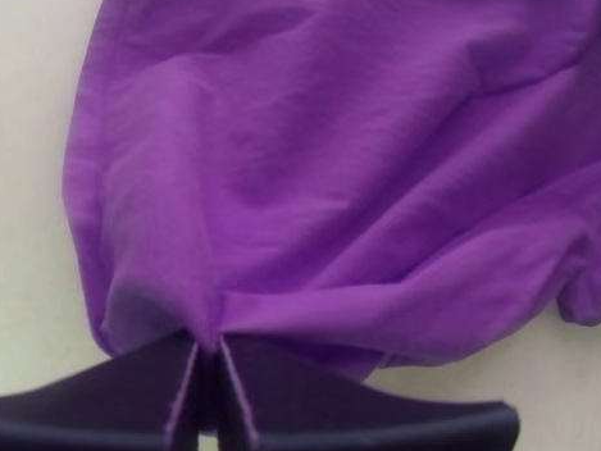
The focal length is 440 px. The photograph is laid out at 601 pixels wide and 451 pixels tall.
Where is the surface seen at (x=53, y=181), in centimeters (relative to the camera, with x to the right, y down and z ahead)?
(-13.1, -2.4, 21.0)

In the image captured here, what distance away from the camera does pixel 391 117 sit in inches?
8.81

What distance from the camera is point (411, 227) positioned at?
0.705 ft

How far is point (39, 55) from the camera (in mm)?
216

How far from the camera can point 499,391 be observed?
261 mm

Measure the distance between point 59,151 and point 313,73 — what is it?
0.472 feet

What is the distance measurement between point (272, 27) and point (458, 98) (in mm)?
112

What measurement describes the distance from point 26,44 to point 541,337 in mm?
392

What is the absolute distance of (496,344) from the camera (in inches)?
10.42

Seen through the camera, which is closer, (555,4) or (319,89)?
(319,89)

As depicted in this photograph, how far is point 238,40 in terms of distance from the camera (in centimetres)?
22.7

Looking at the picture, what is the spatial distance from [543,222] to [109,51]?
0.270 metres

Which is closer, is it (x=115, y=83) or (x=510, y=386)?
(x=115, y=83)

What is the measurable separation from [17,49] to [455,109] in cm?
26.3

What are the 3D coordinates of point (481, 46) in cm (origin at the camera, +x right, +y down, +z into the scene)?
(11.6, -10.7, 24.2)

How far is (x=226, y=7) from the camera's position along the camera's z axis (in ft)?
0.749

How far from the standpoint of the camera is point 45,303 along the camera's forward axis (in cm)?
20.0

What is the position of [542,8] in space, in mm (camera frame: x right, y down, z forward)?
(191, -157, 268)

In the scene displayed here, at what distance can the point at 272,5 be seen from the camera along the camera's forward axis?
22.8 cm

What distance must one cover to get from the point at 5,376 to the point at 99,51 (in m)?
0.189
